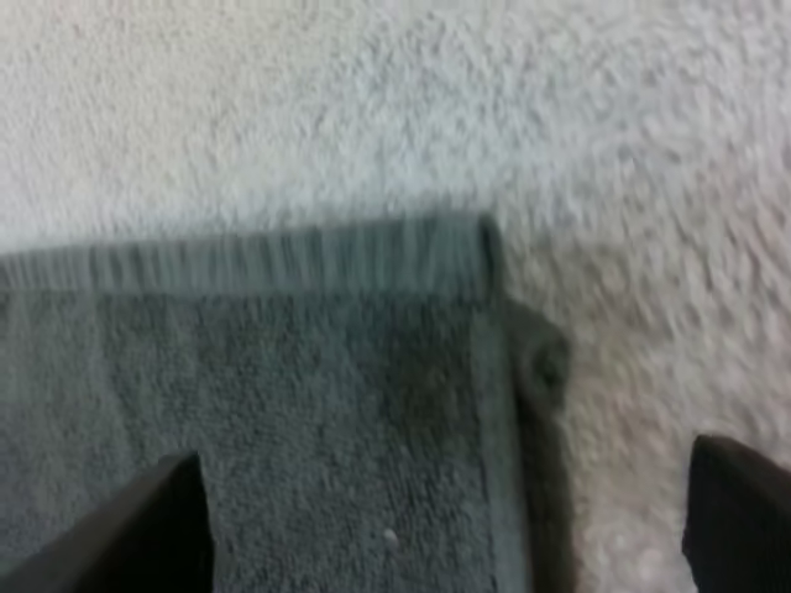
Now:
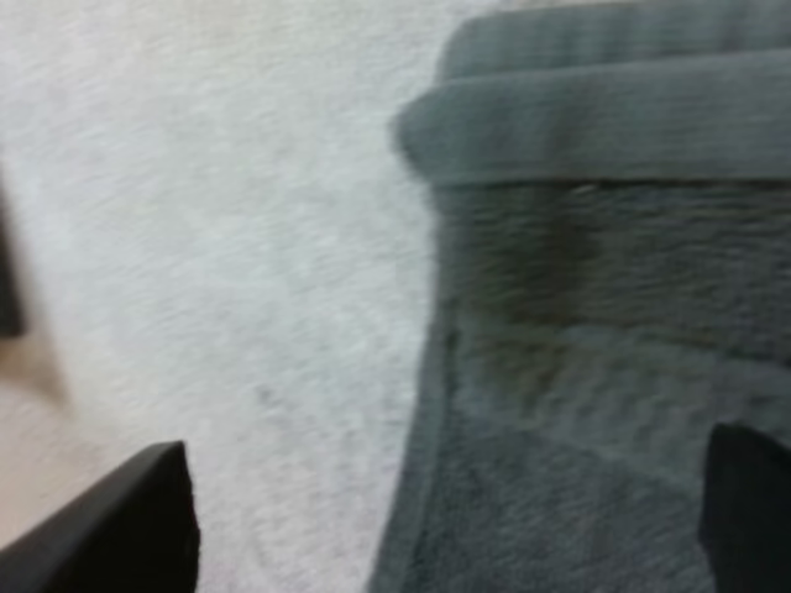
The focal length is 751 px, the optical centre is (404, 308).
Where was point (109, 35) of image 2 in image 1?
out of view
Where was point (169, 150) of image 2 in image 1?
out of view
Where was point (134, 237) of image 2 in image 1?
out of view
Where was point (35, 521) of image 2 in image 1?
out of view
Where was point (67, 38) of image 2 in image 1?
out of view
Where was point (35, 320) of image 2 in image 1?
out of view
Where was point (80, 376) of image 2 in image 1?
out of view
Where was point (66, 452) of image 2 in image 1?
out of view
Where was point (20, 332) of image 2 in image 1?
out of view
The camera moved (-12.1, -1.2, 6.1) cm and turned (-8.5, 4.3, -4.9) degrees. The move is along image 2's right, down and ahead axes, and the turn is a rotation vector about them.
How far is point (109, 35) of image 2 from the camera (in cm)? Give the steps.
Match in image 1: out of view, so can't triangulate
Depth by eye ≈ 23.4 cm
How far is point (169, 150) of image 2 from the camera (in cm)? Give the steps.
Match in image 1: out of view, so can't triangulate
Depth by eye ≈ 23.2 cm
